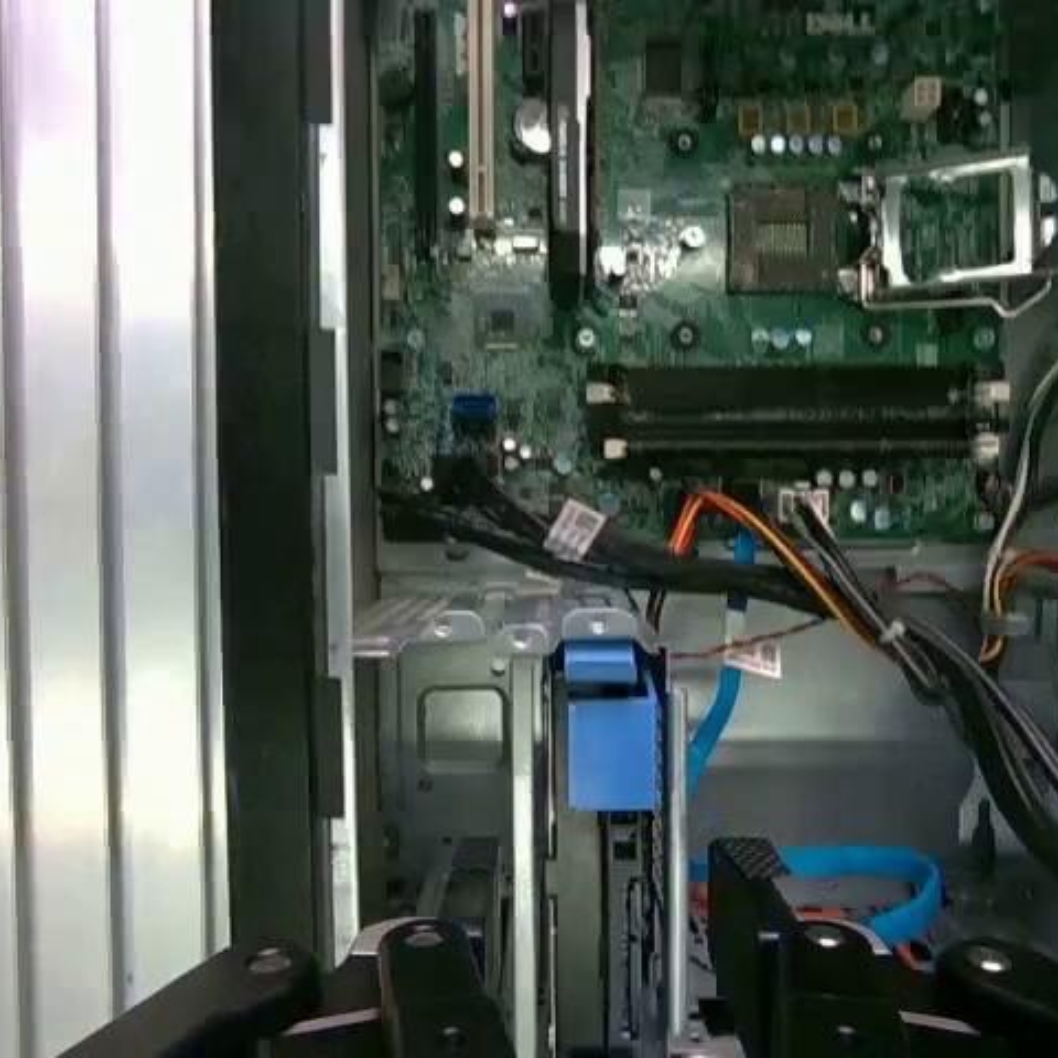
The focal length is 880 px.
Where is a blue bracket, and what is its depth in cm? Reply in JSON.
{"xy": [613, 704], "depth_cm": 20.7}
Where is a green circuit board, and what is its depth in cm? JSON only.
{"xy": [737, 111], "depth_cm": 34.3}
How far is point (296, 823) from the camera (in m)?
0.190
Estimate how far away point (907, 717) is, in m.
0.369
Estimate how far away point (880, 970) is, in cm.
10.8
